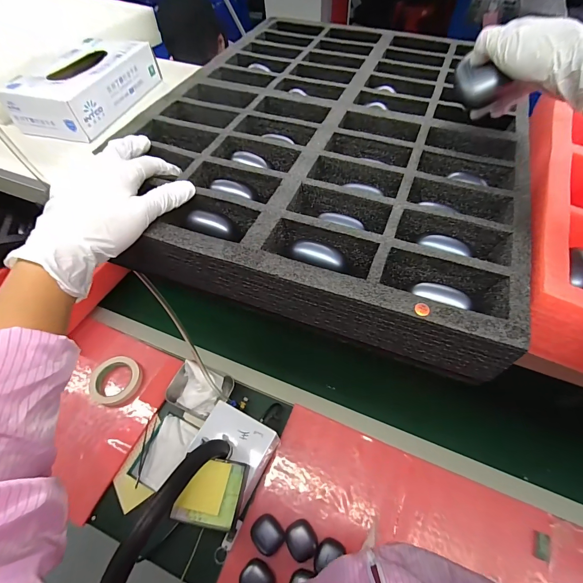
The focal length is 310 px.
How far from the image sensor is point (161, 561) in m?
0.571

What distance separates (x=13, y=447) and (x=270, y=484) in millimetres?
513

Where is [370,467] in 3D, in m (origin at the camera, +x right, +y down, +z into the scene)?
(0.161, 0.355, 0.622)

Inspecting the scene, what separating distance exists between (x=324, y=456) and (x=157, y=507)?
344 millimetres

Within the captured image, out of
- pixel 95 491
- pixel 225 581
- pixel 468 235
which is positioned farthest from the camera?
pixel 95 491

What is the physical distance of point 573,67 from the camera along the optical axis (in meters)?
0.239

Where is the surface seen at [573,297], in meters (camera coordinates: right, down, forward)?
(0.206, 0.004, 0.220)

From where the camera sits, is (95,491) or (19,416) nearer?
(19,416)

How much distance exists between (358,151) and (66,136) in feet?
1.498

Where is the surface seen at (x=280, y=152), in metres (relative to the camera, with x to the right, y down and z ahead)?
(-0.011, -0.153, 0.349)

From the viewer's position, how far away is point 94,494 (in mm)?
642

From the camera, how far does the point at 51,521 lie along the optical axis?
24.9 centimetres

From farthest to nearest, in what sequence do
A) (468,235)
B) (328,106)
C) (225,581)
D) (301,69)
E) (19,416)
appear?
(225,581)
(301,69)
(328,106)
(468,235)
(19,416)

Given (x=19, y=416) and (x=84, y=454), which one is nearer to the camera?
(x=19, y=416)

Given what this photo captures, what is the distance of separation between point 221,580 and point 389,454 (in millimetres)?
376

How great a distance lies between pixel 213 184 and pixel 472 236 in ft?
0.848

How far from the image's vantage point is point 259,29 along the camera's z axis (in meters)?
0.548

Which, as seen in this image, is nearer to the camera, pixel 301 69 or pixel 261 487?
pixel 301 69

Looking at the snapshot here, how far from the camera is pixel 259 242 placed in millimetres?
264

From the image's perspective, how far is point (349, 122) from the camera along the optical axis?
15.15 inches

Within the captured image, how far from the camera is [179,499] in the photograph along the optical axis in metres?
0.533

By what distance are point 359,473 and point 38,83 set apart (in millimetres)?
856

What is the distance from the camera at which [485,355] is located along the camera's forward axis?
0.219 metres
